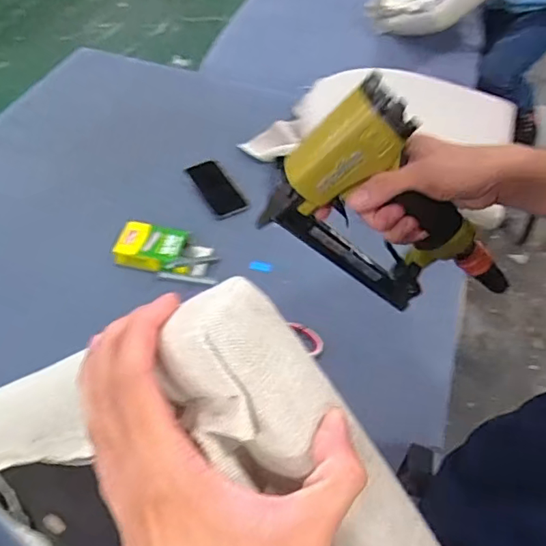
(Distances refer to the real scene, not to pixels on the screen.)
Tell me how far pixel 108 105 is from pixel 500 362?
1.42 m

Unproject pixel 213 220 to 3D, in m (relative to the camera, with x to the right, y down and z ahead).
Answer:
(-0.111, -0.099, 0.963)

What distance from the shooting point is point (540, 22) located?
1.46 metres

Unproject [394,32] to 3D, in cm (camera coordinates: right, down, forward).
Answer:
(35.2, -69.6, 148.3)

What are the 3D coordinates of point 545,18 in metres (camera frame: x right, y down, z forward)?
(0.777, -0.726, 1.461)

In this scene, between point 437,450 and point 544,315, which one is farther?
point 544,315

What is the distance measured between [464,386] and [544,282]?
56.0 cm

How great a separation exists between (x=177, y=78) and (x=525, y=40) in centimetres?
100.0

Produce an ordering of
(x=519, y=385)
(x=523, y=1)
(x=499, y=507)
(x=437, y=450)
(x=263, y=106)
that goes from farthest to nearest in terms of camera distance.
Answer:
1. (x=519, y=385)
2. (x=523, y=1)
3. (x=263, y=106)
4. (x=437, y=450)
5. (x=499, y=507)

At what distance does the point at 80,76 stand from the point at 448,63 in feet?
3.42

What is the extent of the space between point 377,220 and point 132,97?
106.1 cm

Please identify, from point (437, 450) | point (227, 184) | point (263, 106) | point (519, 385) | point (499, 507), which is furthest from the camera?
point (519, 385)

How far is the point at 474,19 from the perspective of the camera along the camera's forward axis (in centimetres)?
147.4

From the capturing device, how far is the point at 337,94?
120.2 centimetres

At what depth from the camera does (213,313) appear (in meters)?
0.21

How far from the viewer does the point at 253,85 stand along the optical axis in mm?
1270

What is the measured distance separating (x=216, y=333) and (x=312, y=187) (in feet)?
0.64

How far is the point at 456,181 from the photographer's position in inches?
14.83

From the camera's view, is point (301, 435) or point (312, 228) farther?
point (312, 228)

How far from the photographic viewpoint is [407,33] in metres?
1.48

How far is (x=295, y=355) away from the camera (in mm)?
230

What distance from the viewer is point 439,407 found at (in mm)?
747

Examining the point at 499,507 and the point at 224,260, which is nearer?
the point at 499,507
